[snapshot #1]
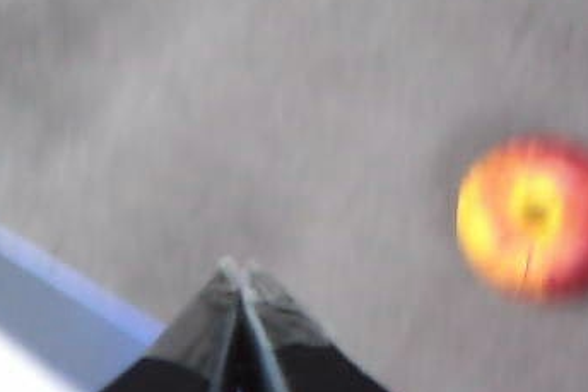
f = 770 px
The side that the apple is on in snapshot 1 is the right.
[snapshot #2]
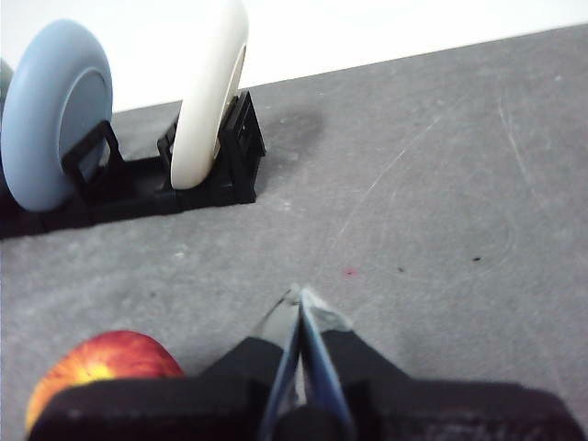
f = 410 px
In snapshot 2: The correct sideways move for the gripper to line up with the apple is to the left.
